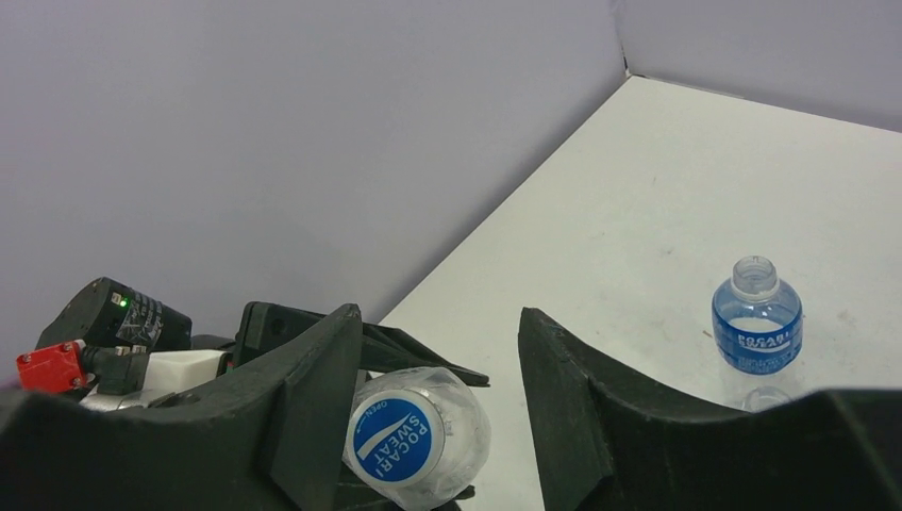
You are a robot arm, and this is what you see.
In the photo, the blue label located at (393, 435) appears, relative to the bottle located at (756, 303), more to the left.
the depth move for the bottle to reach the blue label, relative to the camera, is closer
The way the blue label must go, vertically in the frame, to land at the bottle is up.
